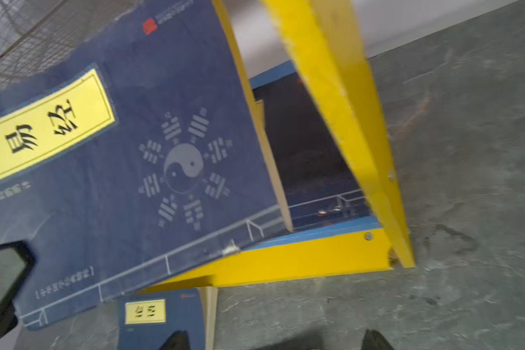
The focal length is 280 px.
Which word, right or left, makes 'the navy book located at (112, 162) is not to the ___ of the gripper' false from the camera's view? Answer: left
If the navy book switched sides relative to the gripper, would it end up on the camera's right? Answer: yes
